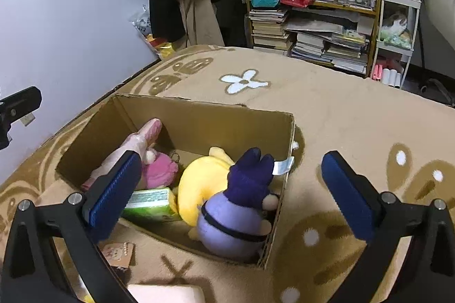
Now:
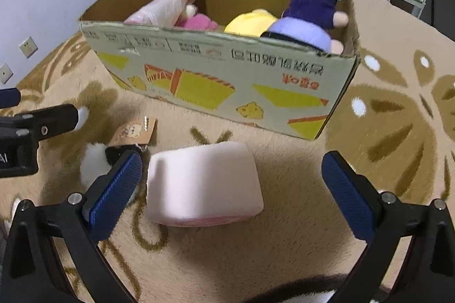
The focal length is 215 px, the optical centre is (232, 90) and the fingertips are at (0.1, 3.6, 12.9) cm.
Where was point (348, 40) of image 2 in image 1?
[275, 220]
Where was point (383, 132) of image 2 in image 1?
[334, 259]
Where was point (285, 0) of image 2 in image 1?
[238, 141]
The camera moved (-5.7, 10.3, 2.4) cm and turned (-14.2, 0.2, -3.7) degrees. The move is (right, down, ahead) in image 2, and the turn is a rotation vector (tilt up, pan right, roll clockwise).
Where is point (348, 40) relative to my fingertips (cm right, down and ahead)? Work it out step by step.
In image 1: (275, 220)
Lens distortion: too large to triangulate
Depth ≈ 12.9 cm
Right of the camera ≈ 8.0 cm
Down from the camera ≈ -3.5 cm
Offset = (right, down, depth) - fingertips = (8.0, -3.5, 12.9) - (0.1, 3.6, 12.9) = (7.9, -7.1, 0.0) cm
Between the fingers? no
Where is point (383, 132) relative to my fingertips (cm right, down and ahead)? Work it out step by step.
In image 1: (334, 259)
Lens distortion: too large to triangulate
Depth ≈ 18.1 cm
Right of the camera ≈ 15.9 cm
Down from the camera ≈ 4.4 cm
Offset = (right, down, depth) - fingertips = (15.9, 4.4, 18.1) - (0.1, 3.6, 12.9) = (15.8, 0.8, 5.2) cm
Between the fingers? no
